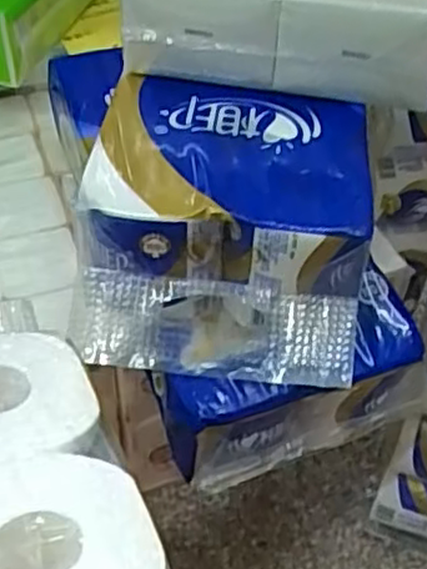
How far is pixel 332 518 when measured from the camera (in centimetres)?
87.3

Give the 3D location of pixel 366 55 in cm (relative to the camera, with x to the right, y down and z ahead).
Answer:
(12.0, -18.0, 57.7)

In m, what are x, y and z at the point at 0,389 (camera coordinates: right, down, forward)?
(-0.107, 0.053, 0.397)

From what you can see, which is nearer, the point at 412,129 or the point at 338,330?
the point at 338,330

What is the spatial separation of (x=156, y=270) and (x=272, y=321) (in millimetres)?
90

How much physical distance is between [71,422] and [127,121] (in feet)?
1.053

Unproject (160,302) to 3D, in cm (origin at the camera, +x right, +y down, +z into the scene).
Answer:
(-3.7, 1.2, 53.7)

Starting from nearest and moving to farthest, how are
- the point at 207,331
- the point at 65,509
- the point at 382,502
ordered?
1. the point at 65,509
2. the point at 207,331
3. the point at 382,502

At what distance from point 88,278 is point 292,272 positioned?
0.477ft

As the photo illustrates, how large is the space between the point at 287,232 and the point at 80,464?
216 mm

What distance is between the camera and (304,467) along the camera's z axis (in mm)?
916

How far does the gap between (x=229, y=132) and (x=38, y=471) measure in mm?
318

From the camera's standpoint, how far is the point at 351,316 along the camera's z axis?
52.9 cm

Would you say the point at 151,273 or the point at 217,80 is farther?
the point at 217,80

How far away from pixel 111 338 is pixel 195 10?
0.261 m

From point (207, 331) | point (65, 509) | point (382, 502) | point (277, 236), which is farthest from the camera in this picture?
point (382, 502)

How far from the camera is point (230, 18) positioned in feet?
1.907

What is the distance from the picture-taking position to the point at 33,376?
40.7 cm

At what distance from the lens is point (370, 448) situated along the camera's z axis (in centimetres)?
94.0

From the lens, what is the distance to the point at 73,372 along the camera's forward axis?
0.413 m

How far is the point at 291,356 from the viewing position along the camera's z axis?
0.527 meters

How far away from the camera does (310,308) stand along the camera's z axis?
1.747ft
